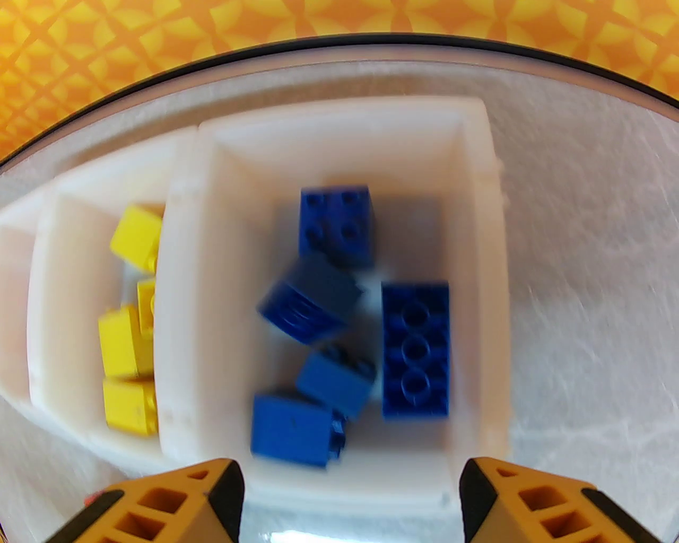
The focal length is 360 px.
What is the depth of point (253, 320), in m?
0.174
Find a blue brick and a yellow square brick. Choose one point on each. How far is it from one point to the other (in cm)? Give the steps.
Blue brick: at (416, 312), depth ≈ 16.3 cm
Yellow square brick: at (135, 240), depth ≈ 18.5 cm
Offset in the image plane ≈ 16.4 cm
Depth offset = 18.5 - 16.3 = 2.2 cm
Straight-line distance = √(offset in the image plane² + depth offset²) = √(16.4² + 2.2²) = 16.5 cm
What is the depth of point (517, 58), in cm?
20.7
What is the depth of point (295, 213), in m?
0.200
